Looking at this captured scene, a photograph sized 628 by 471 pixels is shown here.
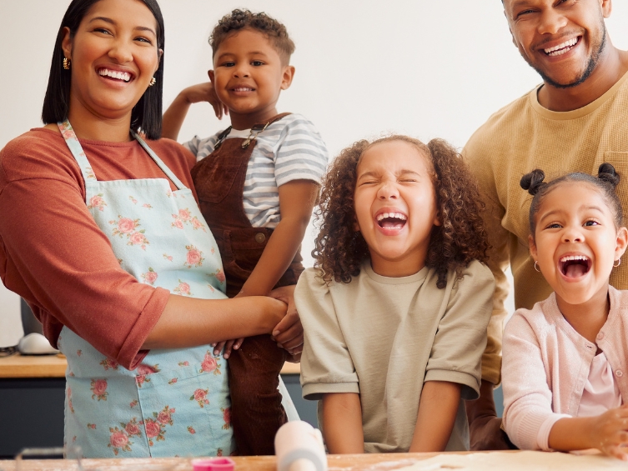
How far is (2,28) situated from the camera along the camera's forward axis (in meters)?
2.91

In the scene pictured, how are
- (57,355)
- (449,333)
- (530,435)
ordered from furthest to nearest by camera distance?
(57,355) → (449,333) → (530,435)

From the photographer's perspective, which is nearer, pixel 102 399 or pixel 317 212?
pixel 102 399

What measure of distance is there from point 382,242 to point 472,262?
17 cm

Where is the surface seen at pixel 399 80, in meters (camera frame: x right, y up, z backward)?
(0.31, 0.56, -2.84)

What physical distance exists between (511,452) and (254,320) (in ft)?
1.59

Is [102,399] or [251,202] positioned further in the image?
[251,202]

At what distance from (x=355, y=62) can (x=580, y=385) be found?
1924 millimetres

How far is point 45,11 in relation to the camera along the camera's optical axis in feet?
9.56

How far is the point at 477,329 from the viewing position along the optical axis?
1.26 metres

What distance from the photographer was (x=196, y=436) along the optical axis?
4.24 ft

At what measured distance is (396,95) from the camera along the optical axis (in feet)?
9.32

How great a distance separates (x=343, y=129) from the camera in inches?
112

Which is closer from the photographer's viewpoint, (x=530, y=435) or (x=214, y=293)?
(x=530, y=435)

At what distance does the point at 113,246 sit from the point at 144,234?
5cm

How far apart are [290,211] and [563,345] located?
0.60 m

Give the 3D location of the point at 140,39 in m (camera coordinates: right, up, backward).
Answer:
(-0.30, 0.34, -1.39)

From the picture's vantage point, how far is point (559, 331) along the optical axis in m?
1.19

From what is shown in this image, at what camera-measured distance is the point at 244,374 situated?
1337 mm

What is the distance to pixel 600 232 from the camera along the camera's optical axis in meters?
1.17

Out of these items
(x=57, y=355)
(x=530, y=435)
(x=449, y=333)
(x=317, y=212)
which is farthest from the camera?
(x=57, y=355)

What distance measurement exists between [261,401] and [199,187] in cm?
45

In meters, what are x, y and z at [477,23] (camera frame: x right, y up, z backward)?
(0.60, 0.78, -2.83)
